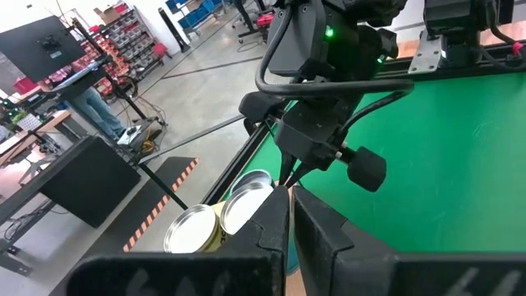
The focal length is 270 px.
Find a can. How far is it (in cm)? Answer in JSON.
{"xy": [249, 196], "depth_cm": 29.8}
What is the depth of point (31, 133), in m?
2.129
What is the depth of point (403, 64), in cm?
57.7
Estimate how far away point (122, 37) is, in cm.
496.5
